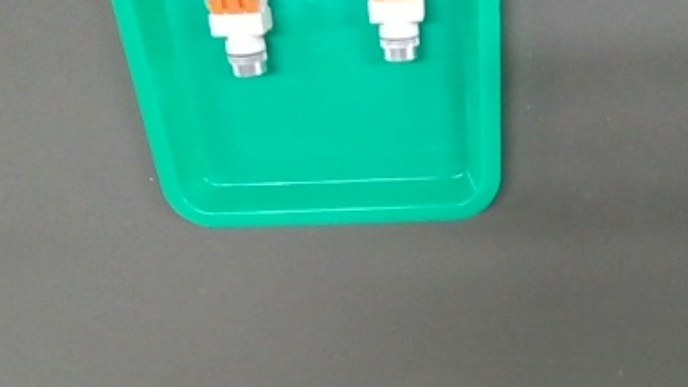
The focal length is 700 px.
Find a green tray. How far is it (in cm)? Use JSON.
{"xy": [341, 137], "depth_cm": 54.6}
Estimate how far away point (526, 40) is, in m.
0.503
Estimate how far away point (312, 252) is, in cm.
60.0
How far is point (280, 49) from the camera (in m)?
0.514
